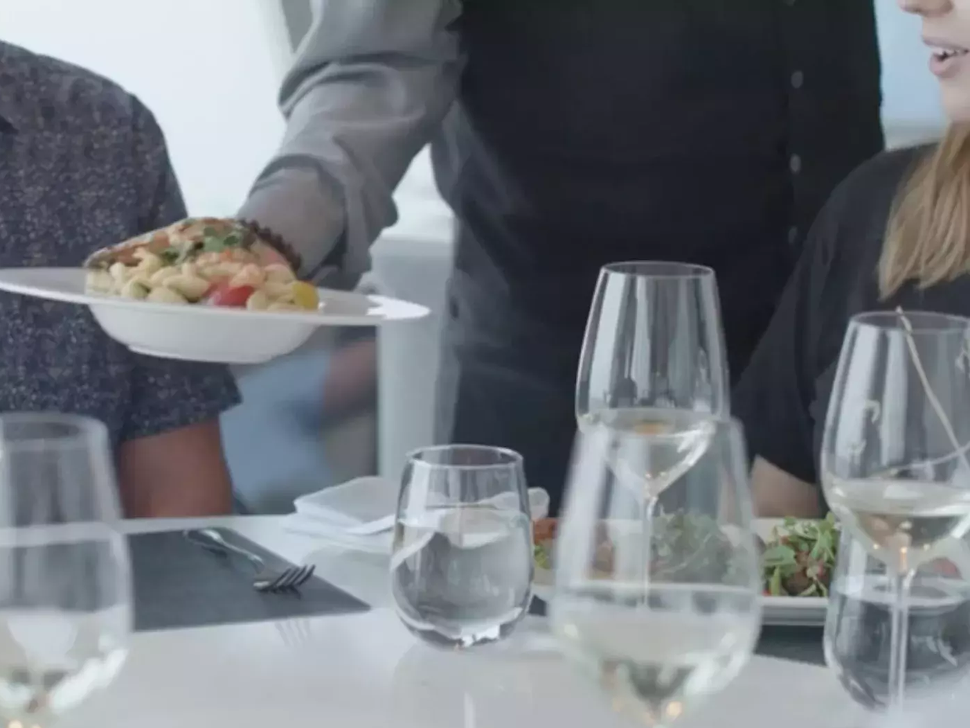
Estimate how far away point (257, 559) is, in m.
2.16
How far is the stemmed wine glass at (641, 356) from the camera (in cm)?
207.0
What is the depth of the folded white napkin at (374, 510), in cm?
230.3
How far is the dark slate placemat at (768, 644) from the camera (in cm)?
208.0
